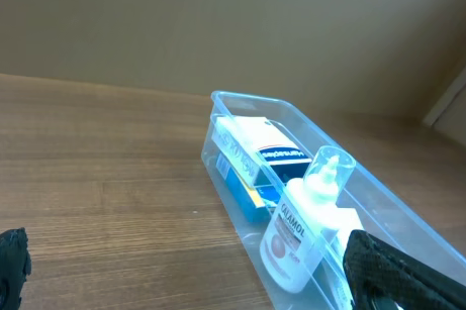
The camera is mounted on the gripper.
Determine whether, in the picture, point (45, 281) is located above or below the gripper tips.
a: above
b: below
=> b
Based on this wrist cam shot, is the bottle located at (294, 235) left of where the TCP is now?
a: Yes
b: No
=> b
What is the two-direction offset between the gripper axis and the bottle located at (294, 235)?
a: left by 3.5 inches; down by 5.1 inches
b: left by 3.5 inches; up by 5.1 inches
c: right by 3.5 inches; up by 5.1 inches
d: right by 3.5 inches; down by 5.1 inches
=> d
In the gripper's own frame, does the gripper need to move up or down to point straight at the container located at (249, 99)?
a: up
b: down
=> b
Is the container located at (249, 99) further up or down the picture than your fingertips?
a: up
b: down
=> a
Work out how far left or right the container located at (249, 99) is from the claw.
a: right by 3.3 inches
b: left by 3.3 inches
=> a
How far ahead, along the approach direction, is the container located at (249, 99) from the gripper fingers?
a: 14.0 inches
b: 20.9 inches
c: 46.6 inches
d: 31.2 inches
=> a
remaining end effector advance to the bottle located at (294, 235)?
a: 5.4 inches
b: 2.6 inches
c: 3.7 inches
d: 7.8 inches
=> a
